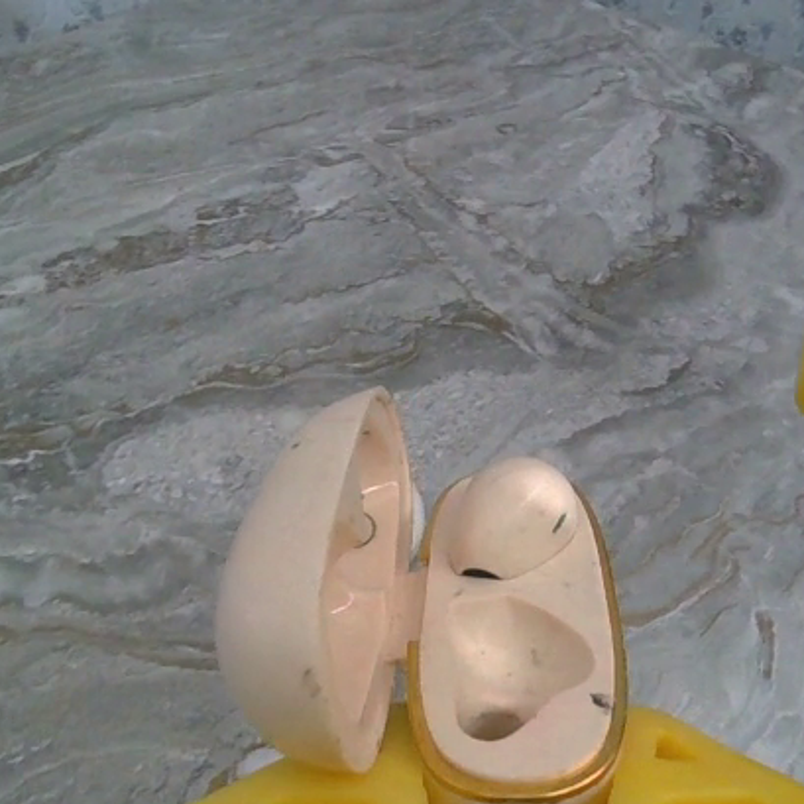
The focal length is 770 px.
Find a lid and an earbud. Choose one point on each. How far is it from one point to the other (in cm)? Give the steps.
Lid: at (313, 630), depth ≈ 6.6 cm
Earbud: at (519, 510), depth ≈ 8.4 cm
Difference in the image plane ≈ 2.1 cm
Depth difference = 8.4 - 6.6 = 1.8 cm
Distance = √(difference in the image plane² + depth difference²) = √(2.1² + 1.8²) = 2.8 cm
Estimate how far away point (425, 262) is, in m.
0.35
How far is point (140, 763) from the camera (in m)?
0.20
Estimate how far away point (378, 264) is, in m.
0.34
